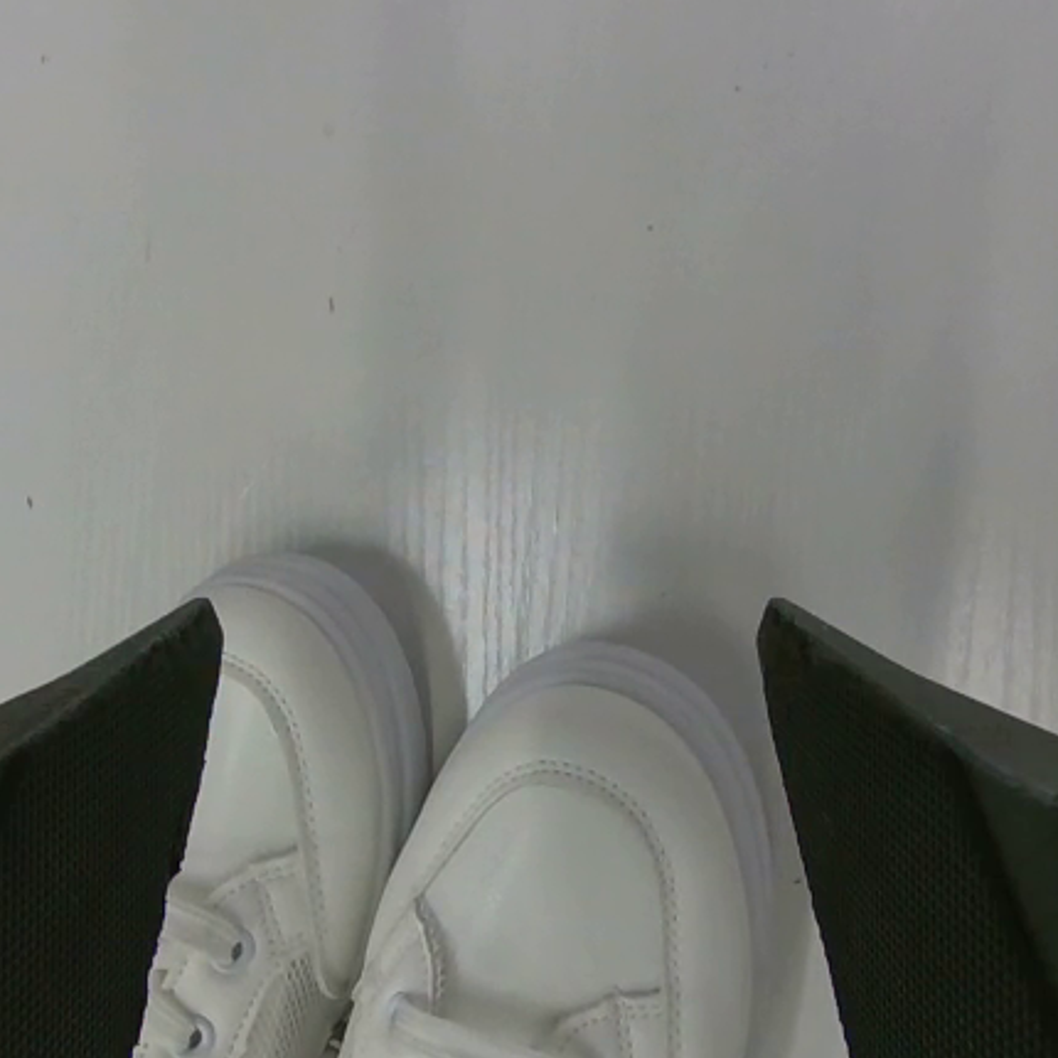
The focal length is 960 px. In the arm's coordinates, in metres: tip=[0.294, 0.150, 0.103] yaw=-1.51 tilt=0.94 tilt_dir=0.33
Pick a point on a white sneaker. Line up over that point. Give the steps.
White sneaker: at (569, 928)
Going straight down, the gripper lands at: (617, 584)
Error right in the picture ≈ 0.000 m
Error up in the picture ≈ -0.066 m
Picture right, in the arm's axes = (cos(yaw), sin(yaw)) = (cos(-1.51), sin(-1.51)) = (0.061, -0.998)
Picture up, in the arm's axes = (-sin(yaw), cos(yaw)) = (0.998, 0.061)
Move = error right * picture right + error up * picture up = 0.000 * (0.061, -0.998) + (-0.066) * (0.998, 0.061) = (-0.066, -0.004) m
Goal = tip + move = (0.294, 0.150) + (-0.066, -0.004) = (0.228, 0.146) m
Distance to move = sqrt((-0.066)^2 + (-0.004)^2) = 0.066 m
Lined up before moving (within 0.02 m)? 0.066 >= 0.02, so no
